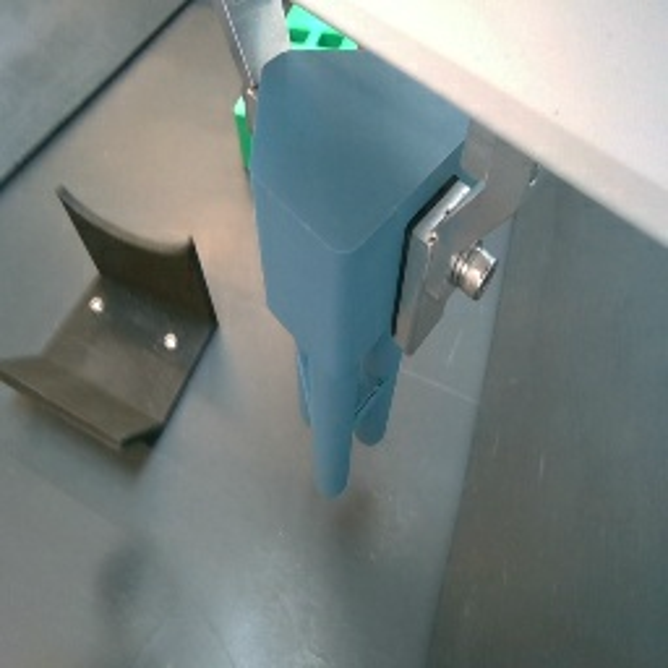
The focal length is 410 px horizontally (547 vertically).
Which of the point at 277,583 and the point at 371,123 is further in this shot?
the point at 277,583

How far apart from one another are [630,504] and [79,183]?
0.496 m

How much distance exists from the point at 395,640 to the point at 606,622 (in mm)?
109

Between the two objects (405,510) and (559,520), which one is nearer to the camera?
(559,520)

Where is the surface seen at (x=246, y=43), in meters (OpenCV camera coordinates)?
(-0.028, -0.076, 0.141)

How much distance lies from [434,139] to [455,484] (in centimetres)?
19.6

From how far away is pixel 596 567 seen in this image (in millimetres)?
182

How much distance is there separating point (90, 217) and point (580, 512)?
0.350 meters

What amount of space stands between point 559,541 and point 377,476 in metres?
0.111

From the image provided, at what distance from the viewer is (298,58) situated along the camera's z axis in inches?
5.57

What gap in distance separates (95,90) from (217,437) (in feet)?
1.319

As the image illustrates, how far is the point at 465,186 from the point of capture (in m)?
0.124

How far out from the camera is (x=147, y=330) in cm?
32.7

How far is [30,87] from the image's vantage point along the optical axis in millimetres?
449

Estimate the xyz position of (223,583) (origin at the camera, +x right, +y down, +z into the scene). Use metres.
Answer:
(-0.064, 0.115, 0.249)

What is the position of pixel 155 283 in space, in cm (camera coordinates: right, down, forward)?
(-13.6, -3.0, 32.3)

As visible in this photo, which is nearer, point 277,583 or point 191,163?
point 277,583

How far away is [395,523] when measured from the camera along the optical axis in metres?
0.261

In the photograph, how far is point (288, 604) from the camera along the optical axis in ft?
0.797

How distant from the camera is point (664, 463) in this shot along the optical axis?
0.598ft

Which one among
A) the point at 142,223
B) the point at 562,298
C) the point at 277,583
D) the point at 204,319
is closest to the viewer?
the point at 277,583

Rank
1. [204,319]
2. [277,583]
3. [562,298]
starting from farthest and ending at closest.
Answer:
[204,319] > [562,298] > [277,583]

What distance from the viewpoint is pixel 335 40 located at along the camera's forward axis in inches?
17.69
